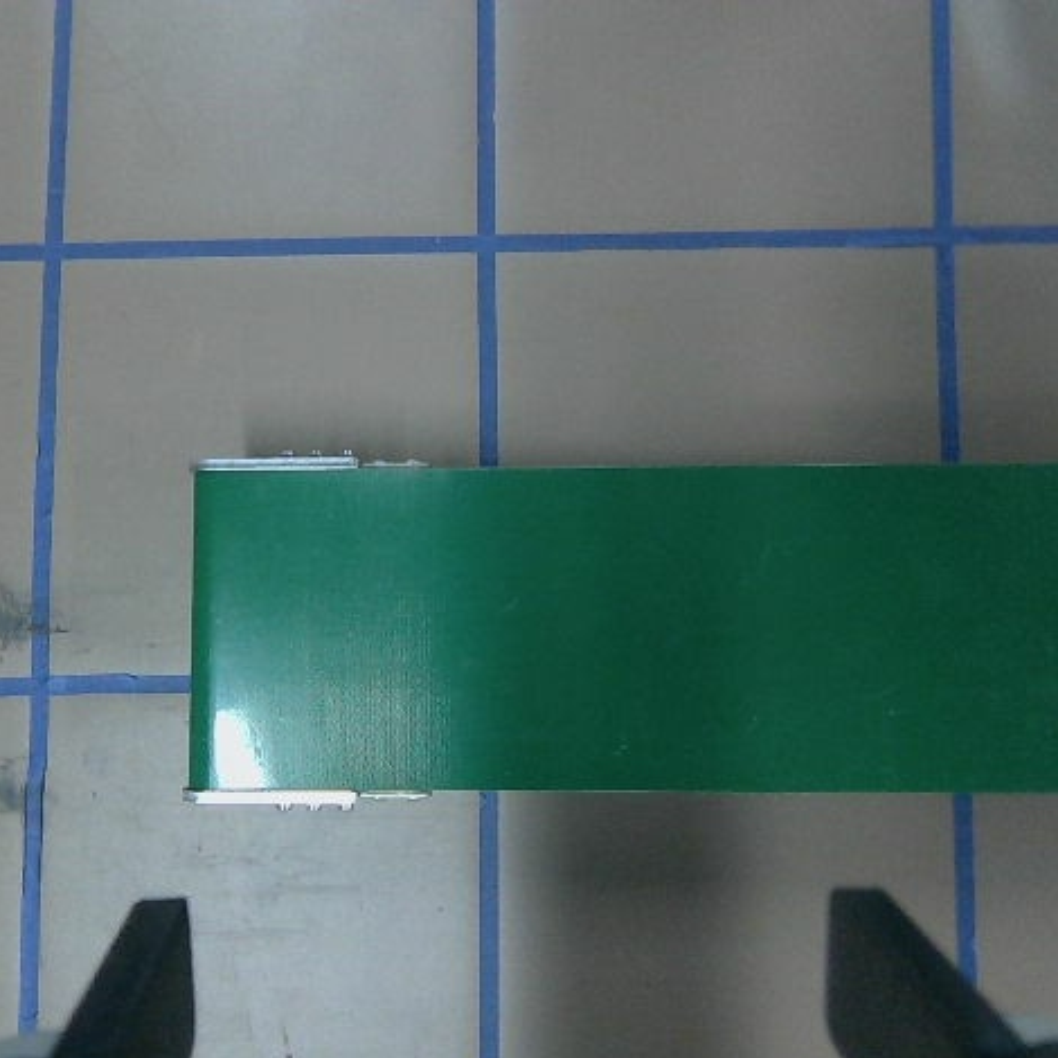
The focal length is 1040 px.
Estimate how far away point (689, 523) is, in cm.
48.6
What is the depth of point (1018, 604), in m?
0.48
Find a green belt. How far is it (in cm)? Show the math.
Pixel: (807, 629)
Endpoints: (661, 469), (662, 789)
Size in pixels = √((662 − 661)² + (789 − 469)²) = 320 px
Actual size ≈ 14.7 cm
Distance from the camera = focal length × actual size ÷ size in pixels = 1040 × 14.7 ÷ 320 = 47.8 cm
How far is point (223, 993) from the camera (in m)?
0.55
